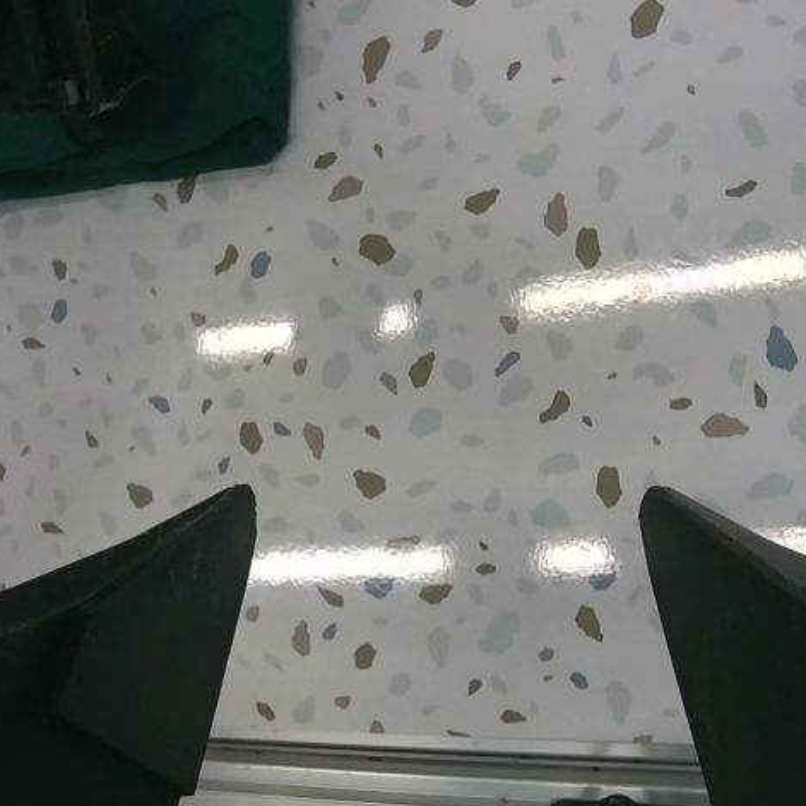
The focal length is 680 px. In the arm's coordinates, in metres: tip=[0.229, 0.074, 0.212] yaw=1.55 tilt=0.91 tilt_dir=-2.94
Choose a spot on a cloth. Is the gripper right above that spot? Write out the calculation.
Cloth: at (149, 148)
Where the gripper would land: (562, 457)
Offset right in the image ≈ -0.220 m
Offset up in the image ≈ 0.168 m
Image right, in the arm's axes = (cos(yaw), sin(yaw)) = (cos(1.55), sin(1.55)) = (0.021, 1.000)
Image up, in the arm's axes = (-sin(yaw), cos(yaw)) = (-1.000, 0.021)
Move = offset right × image right + offset up × image up = -0.220 × (0.021, 1.000) + 0.168 × (-1.000, 0.021) = (-0.173, -0.216) m
New position = tip + move = (0.229, 0.074) + (-0.173, -0.216) = (0.056, -0.142) m
Length of the move = √((-0.173)² + (-0.216)²) = 0.277 m
Lined up (within 0.02 m)? 0.277 ≥ 0.02, so no
